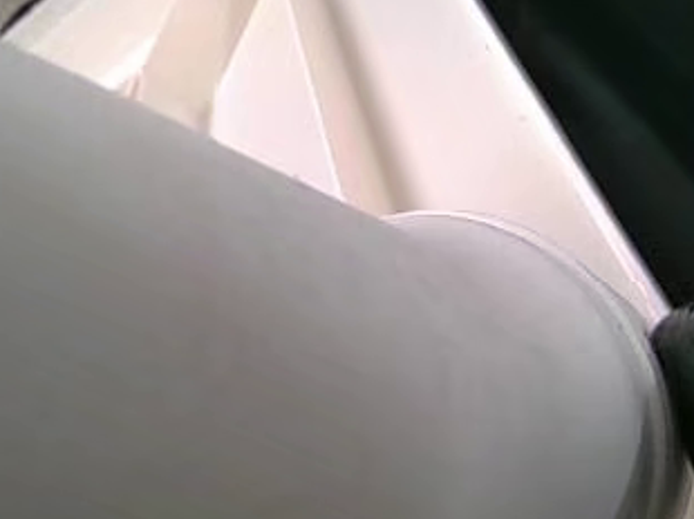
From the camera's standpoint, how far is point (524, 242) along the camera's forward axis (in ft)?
0.290

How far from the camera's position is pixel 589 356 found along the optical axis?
0.260ft

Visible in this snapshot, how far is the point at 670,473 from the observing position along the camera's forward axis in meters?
0.082

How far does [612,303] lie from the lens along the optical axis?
88mm

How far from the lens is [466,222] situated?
0.087m

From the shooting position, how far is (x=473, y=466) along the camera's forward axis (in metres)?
0.065

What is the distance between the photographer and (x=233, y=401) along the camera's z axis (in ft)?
0.200

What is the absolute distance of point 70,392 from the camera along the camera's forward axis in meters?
0.053

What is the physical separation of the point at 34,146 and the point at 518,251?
0.046 m

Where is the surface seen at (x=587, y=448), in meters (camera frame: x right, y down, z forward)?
(0.020, 0.016, 0.075)

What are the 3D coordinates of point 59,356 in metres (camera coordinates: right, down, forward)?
(-0.017, 0.006, 0.053)

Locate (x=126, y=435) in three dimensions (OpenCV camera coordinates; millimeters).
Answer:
(-13, 11, 55)

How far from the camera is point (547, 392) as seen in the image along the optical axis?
73 mm
